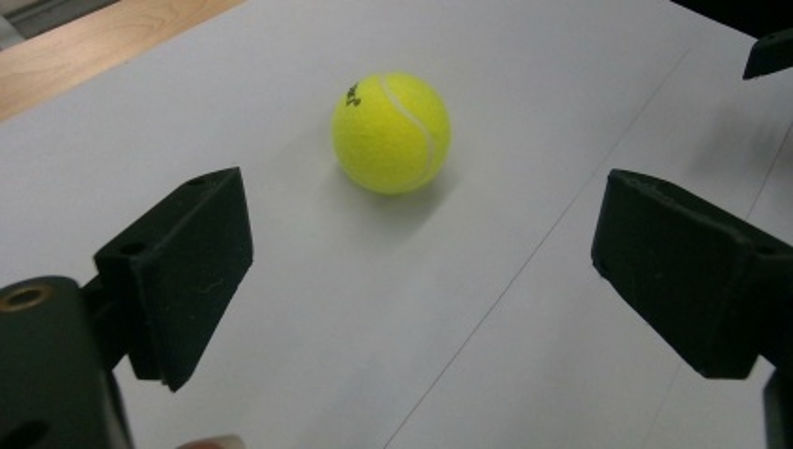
Question: Give me the width of the ball at (391, 131), please.
Answer: 6.3 centimetres

